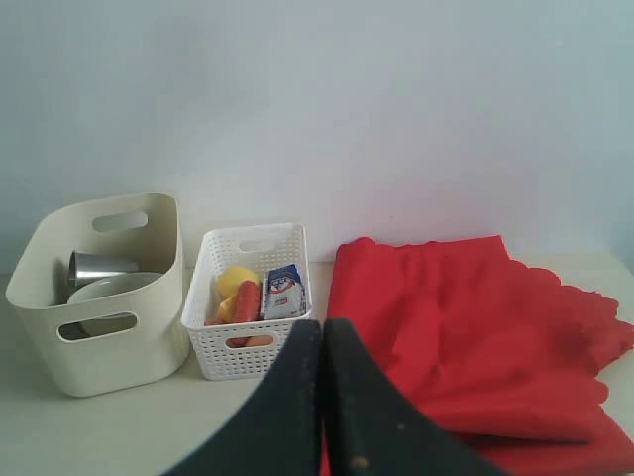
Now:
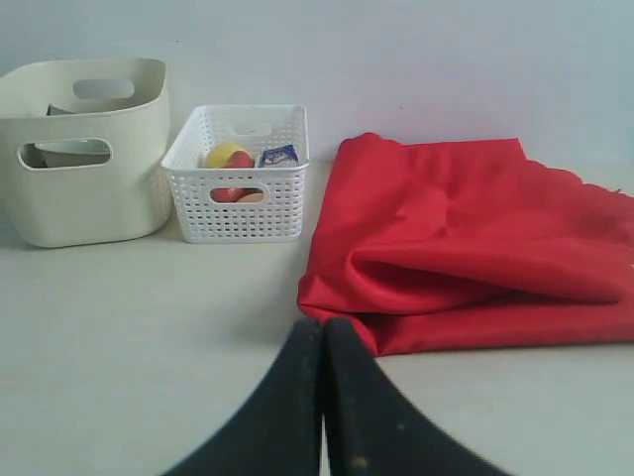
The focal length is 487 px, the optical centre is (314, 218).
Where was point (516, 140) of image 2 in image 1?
[499, 237]
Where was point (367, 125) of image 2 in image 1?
[361, 232]
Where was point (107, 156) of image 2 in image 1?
[134, 320]
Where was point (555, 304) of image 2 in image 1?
[535, 446]
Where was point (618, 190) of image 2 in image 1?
[594, 291]
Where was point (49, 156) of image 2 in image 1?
[82, 323]
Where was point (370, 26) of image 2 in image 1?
[358, 154]
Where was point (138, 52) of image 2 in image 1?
[149, 185]
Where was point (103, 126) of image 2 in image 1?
[130, 302]
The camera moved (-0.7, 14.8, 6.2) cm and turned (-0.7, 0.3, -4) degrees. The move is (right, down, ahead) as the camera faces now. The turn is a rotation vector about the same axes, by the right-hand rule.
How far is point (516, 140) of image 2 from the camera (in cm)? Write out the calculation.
Match in image 1: (499, 237)
Lens distortion: small
Corrected for the turn = (499, 237) rotated by (0.7, -0.3, 4) degrees = (494, 244)
Shift in y = 244 - 140 = 104 px
Pixels from centre = 244 - 218 = 26 px
Depth = (focal length * move down - pixels from centre * move ahead) / shift = (487 * 14.8 - 26 * 6.2) / 104 = (7207.6 - 161.2) / 104 = 7046.4 / 104 = 67.8 cm
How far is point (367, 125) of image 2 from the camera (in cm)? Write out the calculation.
Match in image 1: (361, 232)
Lens distortion: small
Corrected for the turn = (361, 232) rotated by (0.7, -0.3, 4) degrees = (358, 229)
Shift in y = 229 - 125 = 104 px
Pixels from centre = 229 - 218 = 11 px
Depth = (focal length * move down - pixels from centre * move ahead) / shift = (487 * 14.8 - 11 * 6.2) / 104 = (7207.6 - 68.2) / 104 = 7139.4 / 104 = 68.6 cm
